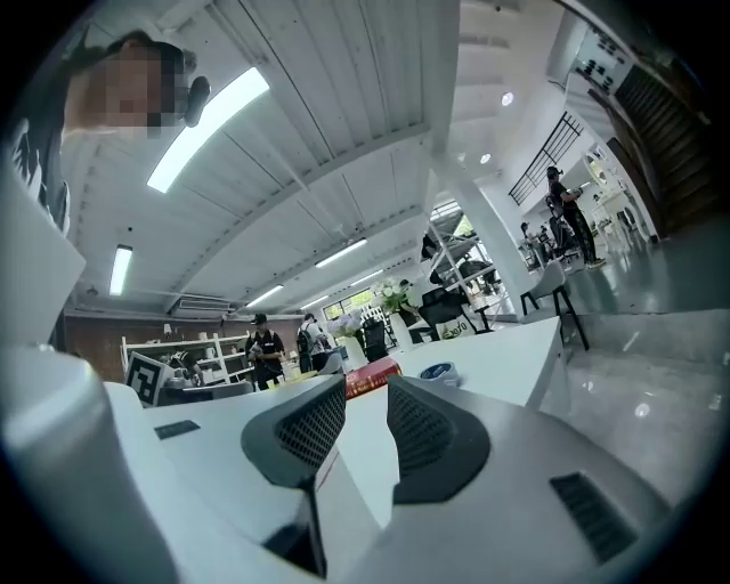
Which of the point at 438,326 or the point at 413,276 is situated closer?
the point at 438,326

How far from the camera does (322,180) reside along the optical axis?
6.011 feet

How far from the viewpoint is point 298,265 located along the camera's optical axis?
3897 millimetres

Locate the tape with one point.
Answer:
(439,372)

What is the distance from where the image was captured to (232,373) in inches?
123.56

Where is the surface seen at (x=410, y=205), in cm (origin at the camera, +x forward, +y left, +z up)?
(338.2, -95.2, 180.3)

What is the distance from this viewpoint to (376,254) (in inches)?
185.98

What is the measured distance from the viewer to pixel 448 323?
1.754m

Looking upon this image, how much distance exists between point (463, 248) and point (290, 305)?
4471 millimetres

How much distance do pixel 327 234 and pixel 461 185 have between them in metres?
2.463

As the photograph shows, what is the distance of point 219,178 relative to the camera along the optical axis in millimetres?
1327

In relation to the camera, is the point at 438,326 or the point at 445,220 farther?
the point at 445,220

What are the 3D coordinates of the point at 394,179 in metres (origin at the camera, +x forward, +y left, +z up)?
(2.502, -0.469, 1.809)

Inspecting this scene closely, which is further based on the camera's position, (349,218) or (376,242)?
(376,242)

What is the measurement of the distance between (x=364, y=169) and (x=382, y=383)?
8.357ft

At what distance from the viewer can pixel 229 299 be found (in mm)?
3779

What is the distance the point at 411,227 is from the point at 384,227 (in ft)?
3.430

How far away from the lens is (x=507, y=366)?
296 mm
